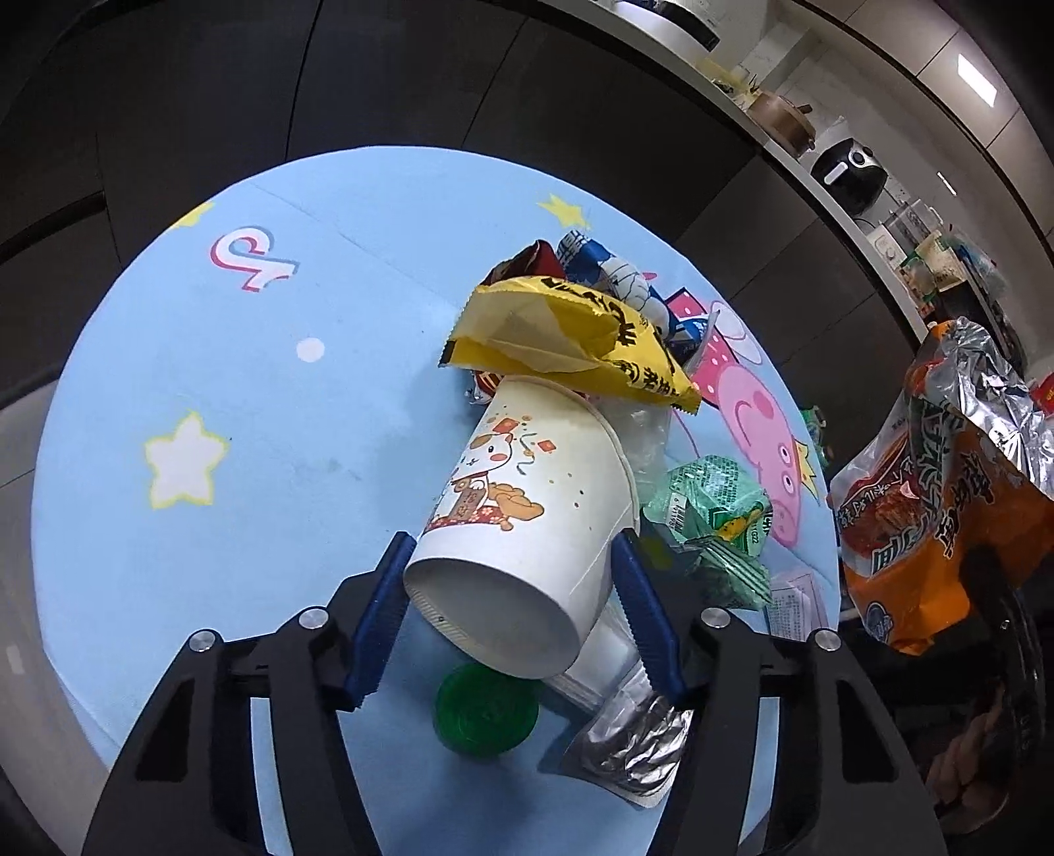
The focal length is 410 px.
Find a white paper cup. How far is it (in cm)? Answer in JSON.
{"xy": [527, 527], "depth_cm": 9.9}
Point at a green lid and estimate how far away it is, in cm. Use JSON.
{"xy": [485, 708], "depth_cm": 11.8}
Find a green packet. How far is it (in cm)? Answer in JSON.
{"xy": [719, 521], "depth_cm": 14.1}
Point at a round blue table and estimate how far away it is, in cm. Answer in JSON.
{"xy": [231, 409], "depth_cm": 13.1}
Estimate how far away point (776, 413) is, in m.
0.309
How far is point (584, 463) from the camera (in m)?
0.120
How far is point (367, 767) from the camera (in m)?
0.097
